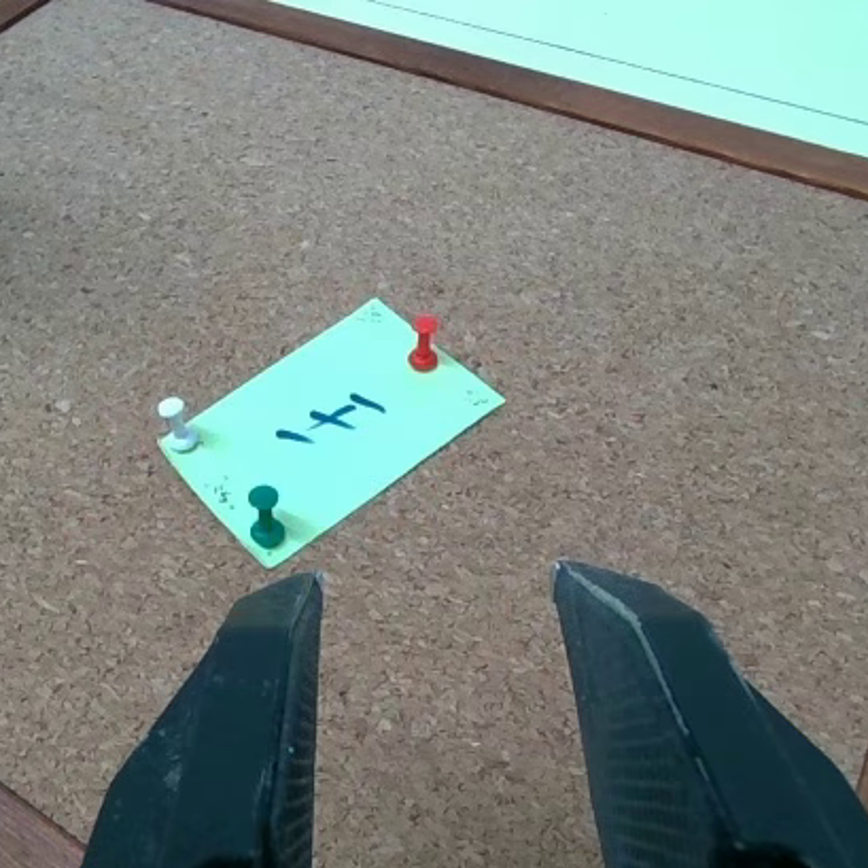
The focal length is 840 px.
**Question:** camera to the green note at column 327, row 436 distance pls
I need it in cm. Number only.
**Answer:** 20.6

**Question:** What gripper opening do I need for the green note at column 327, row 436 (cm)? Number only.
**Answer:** 6.4

